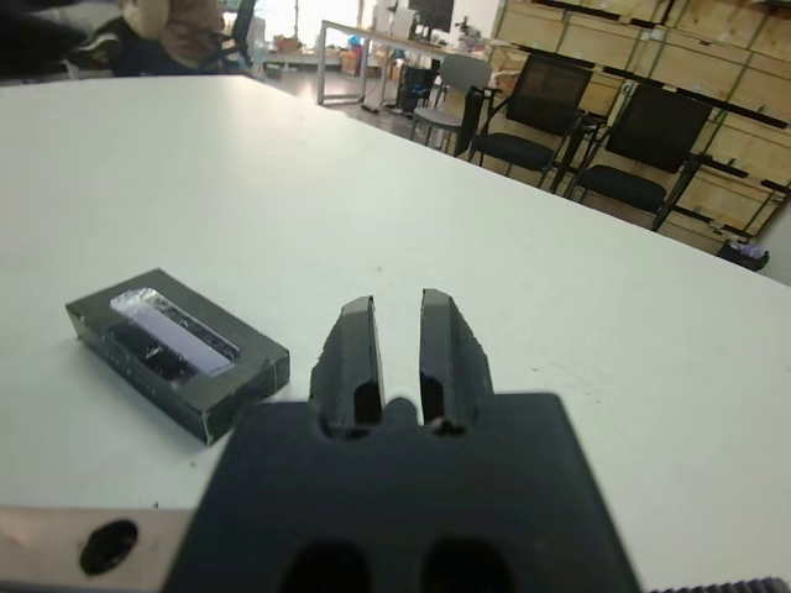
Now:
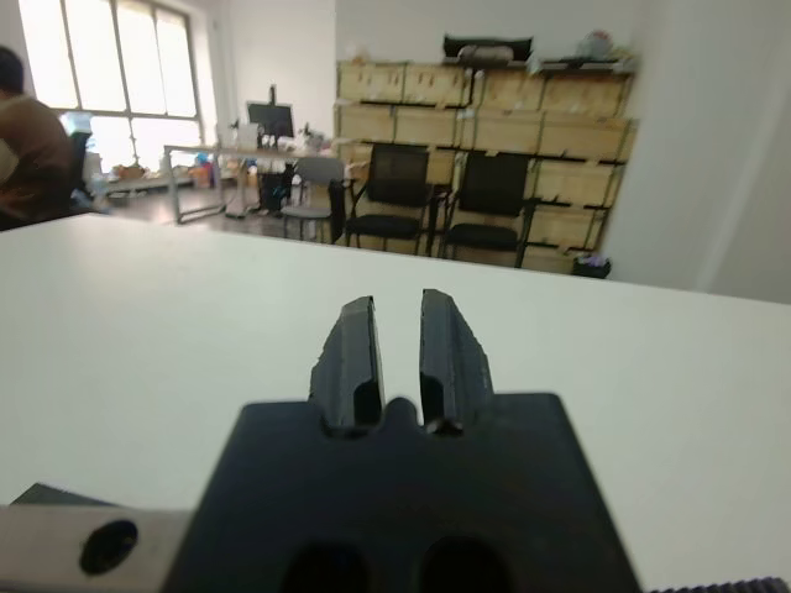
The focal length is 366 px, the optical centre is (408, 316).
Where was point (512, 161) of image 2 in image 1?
[691, 104]
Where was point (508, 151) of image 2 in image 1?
[691, 90]
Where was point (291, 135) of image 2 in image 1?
[446, 28]
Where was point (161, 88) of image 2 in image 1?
out of view
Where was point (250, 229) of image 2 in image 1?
[381, 124]
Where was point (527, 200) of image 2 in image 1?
[693, 155]
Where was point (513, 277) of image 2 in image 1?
[622, 230]
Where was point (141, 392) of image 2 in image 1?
[248, 232]
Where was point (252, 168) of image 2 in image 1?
[399, 59]
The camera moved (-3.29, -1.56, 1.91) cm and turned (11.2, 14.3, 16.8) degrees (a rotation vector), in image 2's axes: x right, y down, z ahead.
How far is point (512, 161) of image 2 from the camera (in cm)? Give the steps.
Match in image 1: (691, 104)
Lens distortion: small
With the camera's turn undone = (691, 104) rotated by (-11.2, -14.3, -16.8) degrees = (503, 164)
Disparity in x = 503 - 512 = -9 px, too small to triangulate
Depth by eye: about 228.0 cm
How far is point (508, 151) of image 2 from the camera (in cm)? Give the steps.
Match in image 1: (691, 90)
Lens distortion: small
With the camera's turn undone = (691, 90) rotated by (-11.2, -14.3, -16.8) degrees = (499, 154)
Disparity in x = 499 - 508 = -9 px, too small to triangulate
Depth by eye: about 238.1 cm
